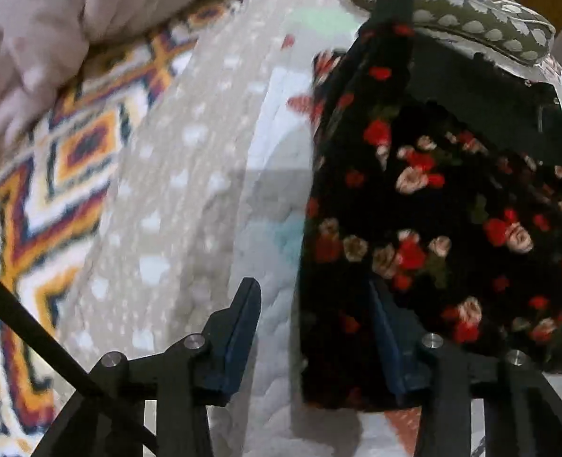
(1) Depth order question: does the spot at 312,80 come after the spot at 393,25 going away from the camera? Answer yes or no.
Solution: Yes.
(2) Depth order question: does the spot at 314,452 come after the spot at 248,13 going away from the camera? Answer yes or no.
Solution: No.
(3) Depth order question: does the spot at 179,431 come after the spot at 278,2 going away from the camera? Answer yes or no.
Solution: No.
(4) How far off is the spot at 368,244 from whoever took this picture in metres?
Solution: About 0.119 m from the camera.
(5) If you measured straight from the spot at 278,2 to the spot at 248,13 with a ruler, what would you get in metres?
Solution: It comes to 0.060 m.
